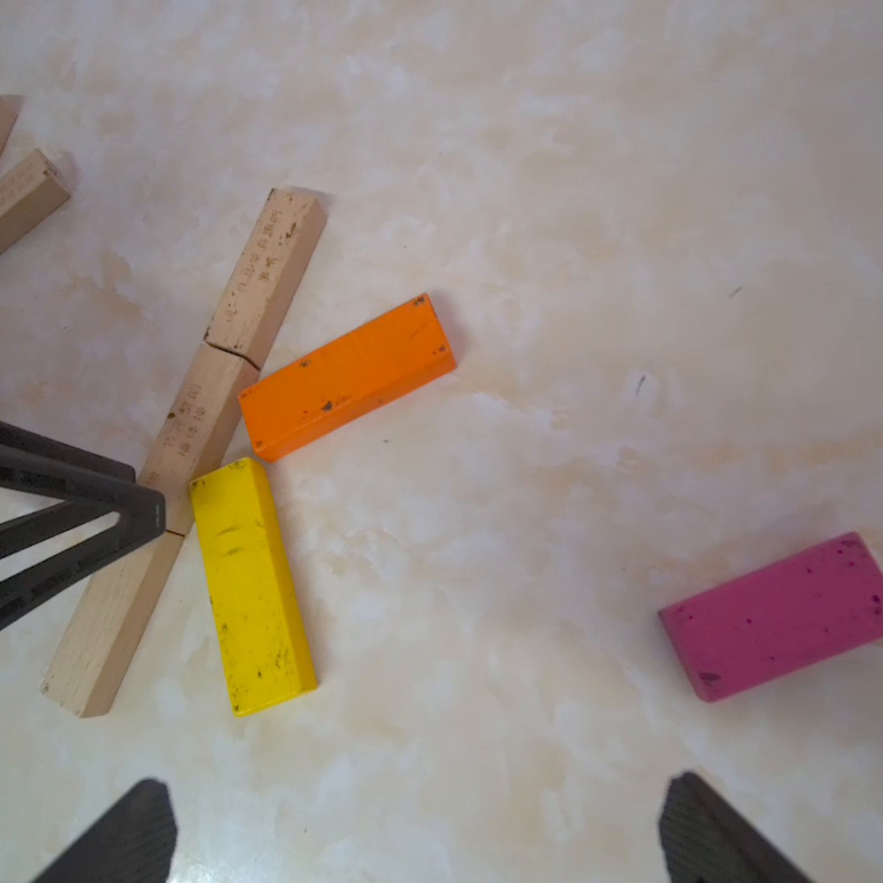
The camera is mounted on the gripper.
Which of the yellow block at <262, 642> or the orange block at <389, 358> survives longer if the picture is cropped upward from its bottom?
The orange block
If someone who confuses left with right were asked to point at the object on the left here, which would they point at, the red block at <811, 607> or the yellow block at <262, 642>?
The red block
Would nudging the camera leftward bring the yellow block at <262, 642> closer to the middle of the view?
Yes
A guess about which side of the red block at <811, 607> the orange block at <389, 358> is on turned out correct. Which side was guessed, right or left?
Left
